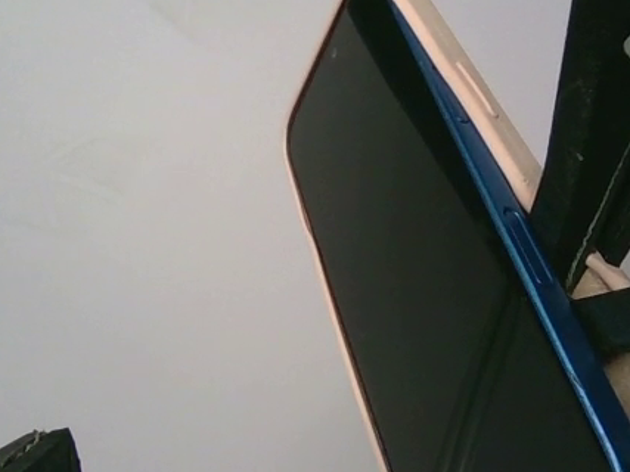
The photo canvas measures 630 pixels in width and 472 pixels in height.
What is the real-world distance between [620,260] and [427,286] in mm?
41

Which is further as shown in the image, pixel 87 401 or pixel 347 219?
pixel 87 401

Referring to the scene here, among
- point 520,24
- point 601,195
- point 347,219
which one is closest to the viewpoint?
point 601,195

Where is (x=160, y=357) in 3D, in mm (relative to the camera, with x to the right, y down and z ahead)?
(-109, 86, 460)

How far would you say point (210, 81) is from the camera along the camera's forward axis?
45.8cm

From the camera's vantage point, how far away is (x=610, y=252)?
0.124 metres

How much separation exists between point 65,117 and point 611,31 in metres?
0.433

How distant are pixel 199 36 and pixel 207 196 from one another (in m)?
0.114

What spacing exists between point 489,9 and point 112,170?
292mm

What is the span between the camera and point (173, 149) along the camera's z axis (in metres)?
0.459

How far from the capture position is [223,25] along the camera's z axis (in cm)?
45.7

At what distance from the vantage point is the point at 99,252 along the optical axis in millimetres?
462

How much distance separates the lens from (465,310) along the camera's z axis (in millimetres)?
132

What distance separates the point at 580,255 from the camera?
120mm

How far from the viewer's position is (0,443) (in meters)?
0.465

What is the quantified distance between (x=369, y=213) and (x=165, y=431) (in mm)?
349

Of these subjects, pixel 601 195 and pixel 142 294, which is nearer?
pixel 601 195

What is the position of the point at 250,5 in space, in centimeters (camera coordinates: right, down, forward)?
(-4.6, -16.4, 45.6)

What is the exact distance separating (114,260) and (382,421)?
33.8 cm

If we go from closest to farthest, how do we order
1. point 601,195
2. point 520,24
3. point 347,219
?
point 601,195 → point 347,219 → point 520,24

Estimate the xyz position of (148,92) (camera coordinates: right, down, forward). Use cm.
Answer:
(-11.7, -10.2, 45.8)

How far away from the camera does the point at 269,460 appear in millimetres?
457

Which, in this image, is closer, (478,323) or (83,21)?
(478,323)
